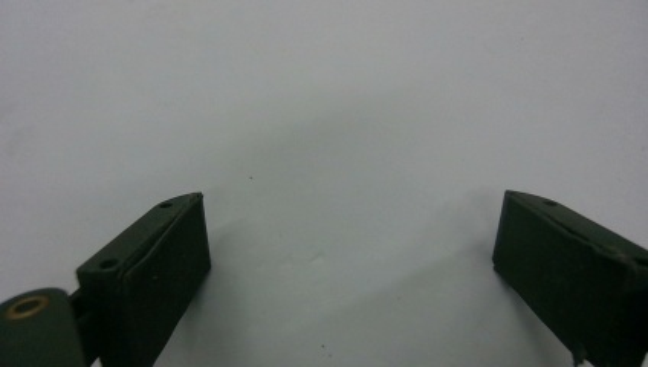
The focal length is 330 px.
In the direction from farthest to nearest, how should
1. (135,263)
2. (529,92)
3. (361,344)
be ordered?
(529,92), (361,344), (135,263)

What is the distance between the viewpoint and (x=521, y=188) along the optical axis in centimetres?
12.8

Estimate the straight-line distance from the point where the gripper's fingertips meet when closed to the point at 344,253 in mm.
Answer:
19

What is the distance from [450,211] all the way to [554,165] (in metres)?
0.048

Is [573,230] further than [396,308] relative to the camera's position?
No

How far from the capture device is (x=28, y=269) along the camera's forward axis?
0.119 m

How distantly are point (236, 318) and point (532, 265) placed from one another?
0.295ft

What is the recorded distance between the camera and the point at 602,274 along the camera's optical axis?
61 mm

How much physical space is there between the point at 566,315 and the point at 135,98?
16.7 cm

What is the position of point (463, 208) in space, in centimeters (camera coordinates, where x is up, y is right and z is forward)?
(-0.9, 5.3, 12.5)

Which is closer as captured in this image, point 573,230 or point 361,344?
point 573,230

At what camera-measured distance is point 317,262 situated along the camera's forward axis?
4.67 inches

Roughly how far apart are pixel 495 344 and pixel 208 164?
121 mm

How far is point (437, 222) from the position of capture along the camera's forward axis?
0.123 meters

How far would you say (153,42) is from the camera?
157 millimetres

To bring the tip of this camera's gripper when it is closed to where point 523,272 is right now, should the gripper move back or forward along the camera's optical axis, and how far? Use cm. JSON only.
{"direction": "back", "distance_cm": 3.3}

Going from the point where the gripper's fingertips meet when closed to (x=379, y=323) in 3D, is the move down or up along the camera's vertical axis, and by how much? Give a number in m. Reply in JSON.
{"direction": "down", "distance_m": 0.039}

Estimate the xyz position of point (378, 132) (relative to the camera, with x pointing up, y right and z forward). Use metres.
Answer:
(0.021, 0.022, 0.138)

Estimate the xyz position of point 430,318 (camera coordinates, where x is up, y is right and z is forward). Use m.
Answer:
(-0.045, 0.036, 0.111)

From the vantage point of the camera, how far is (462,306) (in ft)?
0.368

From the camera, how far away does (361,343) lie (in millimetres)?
108

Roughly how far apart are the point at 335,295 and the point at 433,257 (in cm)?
3.7

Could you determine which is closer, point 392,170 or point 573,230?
point 573,230

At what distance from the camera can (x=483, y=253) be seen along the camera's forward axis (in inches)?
4.69

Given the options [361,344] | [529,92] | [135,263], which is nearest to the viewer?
[135,263]

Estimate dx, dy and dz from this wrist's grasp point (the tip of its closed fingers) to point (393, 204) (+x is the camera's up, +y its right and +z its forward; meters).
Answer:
(0.000, 0.017, 0.013)

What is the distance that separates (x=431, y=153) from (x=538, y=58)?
0.077 m
